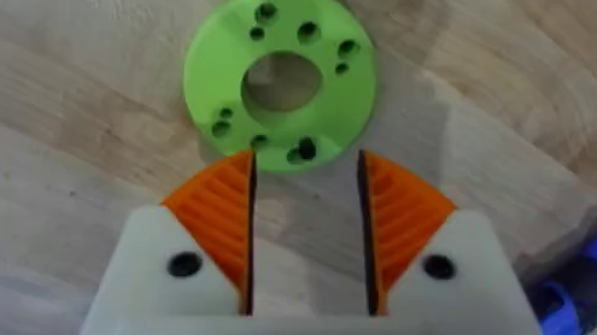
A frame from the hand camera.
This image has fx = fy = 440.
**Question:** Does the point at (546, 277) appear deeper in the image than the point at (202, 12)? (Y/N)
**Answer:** Y

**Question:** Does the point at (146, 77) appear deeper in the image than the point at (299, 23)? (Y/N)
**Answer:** Y

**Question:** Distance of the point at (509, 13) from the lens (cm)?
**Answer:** ~20.4 centimetres

